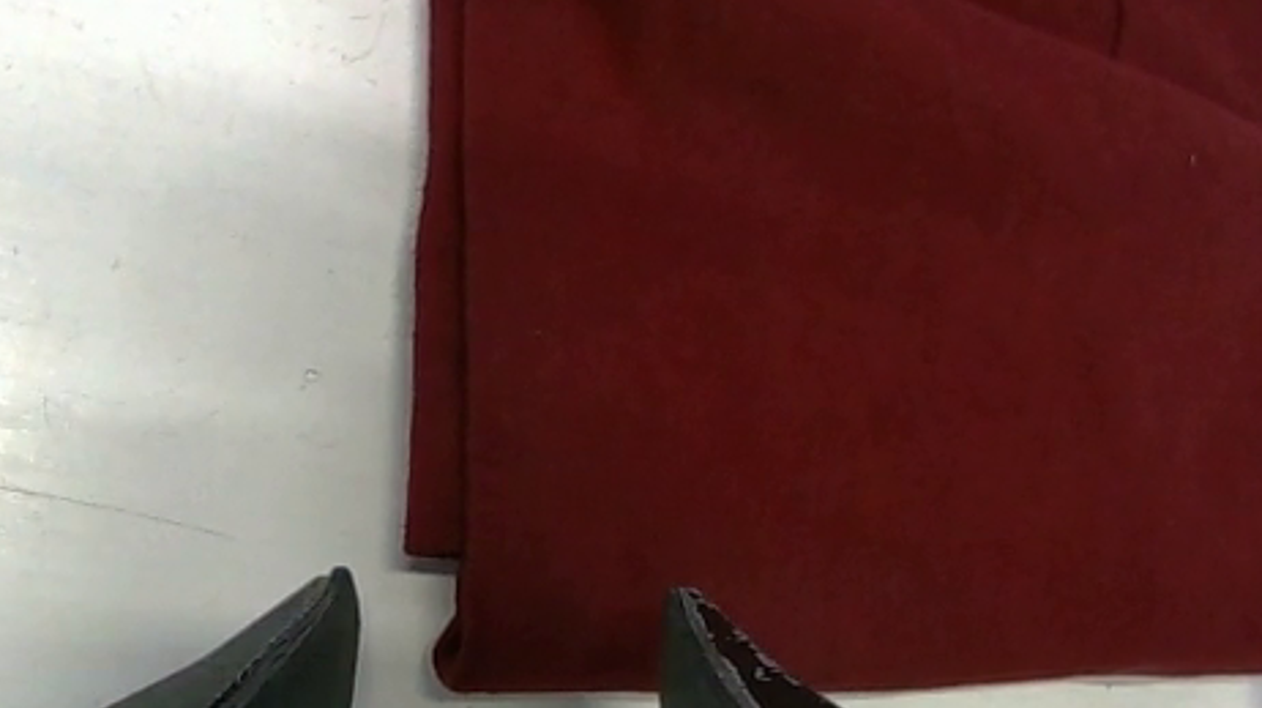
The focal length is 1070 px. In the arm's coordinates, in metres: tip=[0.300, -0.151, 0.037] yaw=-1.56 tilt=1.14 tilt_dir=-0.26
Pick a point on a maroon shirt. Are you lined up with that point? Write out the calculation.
Maroon shirt: at (880, 282)
Where the gripper would land, going straight down: (459, 612)
Error right in the picture ≈ 0.084 m
Error up in the picture ≈ 0.067 m
Picture right, in the arm's axes = (cos(yaw), sin(yaw)) = (cos(-1.56), sin(-1.56)) = (0.011, -1.000)
Picture up, in the arm's axes = (-sin(yaw), cos(yaw)) = (1.000, 0.011)
Move = error right · picture right + error up · picture up = 0.084 · (0.011, -1.000) + 0.067 · (1.000, 0.011) = (0.068, -0.083) m
Target = tip + move = (0.300, -0.151) + (0.068, -0.083) = (0.368, -0.234) m
Distance to move = √(0.068² + (-0.083)²) = 0.107 m
Lined up (within 0.02 m)? 0.107 ≥ 0.02, so no
